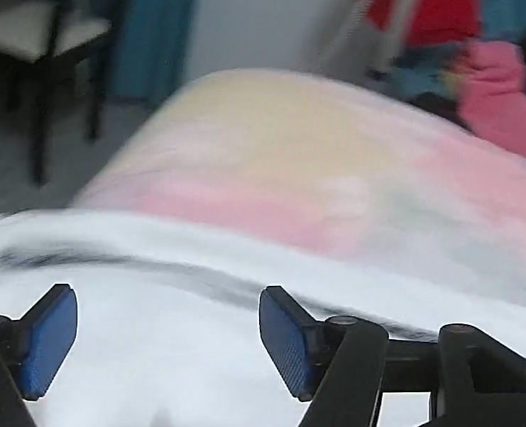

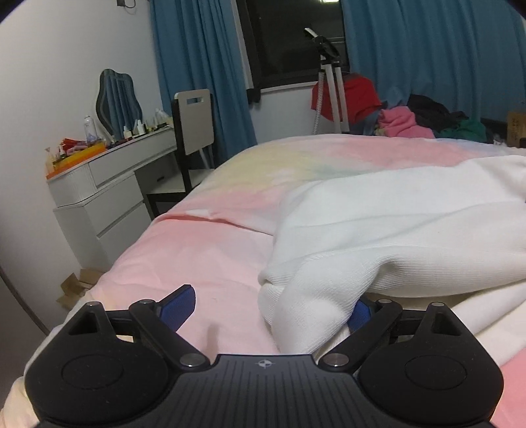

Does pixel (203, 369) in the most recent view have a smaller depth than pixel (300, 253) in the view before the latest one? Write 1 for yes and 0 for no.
1
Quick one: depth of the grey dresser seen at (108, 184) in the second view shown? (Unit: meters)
approximately 1.026 m
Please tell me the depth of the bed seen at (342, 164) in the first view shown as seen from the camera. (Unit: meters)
approximately 0.672 m
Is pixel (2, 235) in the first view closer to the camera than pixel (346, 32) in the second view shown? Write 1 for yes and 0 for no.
1
